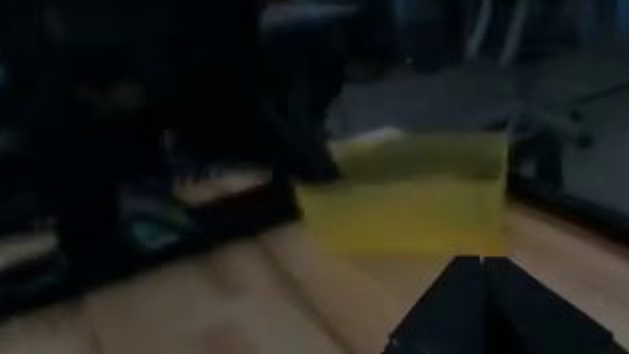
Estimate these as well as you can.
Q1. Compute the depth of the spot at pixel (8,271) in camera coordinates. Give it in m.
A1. 0.617 m

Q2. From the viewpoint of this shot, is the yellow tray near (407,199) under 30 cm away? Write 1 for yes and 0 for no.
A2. 0

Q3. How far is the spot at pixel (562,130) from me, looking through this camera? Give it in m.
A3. 3.064 m

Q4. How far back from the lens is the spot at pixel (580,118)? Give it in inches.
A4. 129.0 in

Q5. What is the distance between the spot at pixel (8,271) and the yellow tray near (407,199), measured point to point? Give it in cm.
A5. 35.7 cm

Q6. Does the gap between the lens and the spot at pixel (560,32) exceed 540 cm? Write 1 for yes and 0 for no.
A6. 0

